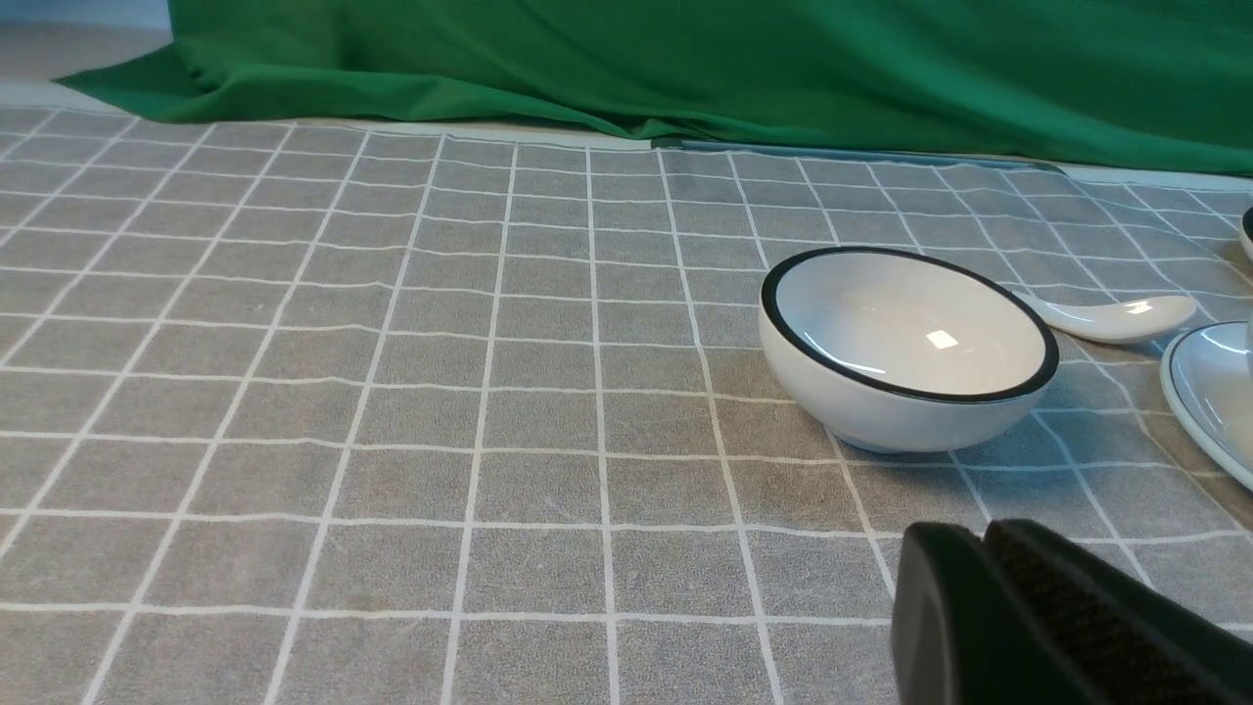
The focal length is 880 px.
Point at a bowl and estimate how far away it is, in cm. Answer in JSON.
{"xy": [911, 353], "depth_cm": 37.0}
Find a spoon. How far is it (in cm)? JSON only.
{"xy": [1116, 324], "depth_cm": 43.2}
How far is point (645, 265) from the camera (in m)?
0.462
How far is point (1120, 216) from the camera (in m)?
0.572
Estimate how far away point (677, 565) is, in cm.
29.7
